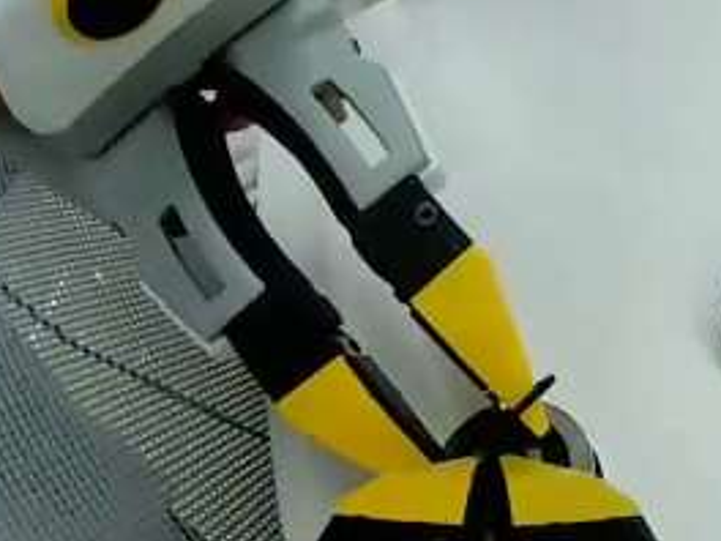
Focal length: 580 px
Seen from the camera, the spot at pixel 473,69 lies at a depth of 33.0 cm.
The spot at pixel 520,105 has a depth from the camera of 27.5 cm.
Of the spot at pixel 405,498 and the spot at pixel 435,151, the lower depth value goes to the spot at pixel 405,498.
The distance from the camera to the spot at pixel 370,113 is 13.4 cm.
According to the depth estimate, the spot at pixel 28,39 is 9.7 cm from the camera.
